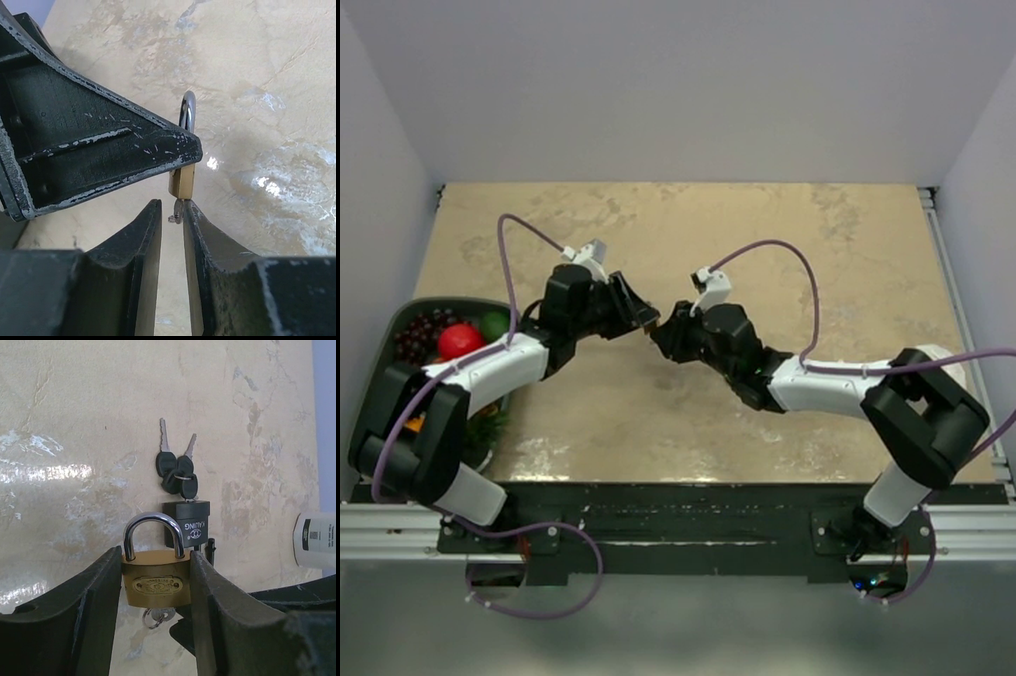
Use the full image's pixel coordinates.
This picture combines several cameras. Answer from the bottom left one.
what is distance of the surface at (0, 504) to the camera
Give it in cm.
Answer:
19 centimeters
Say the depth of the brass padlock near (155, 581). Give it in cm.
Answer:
14 centimeters
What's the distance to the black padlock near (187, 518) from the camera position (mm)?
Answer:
284 millimeters
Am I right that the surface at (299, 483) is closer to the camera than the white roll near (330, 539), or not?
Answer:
no
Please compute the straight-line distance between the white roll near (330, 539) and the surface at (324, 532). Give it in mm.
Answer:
16 millimeters
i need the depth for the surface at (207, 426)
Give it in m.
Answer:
0.35 meters
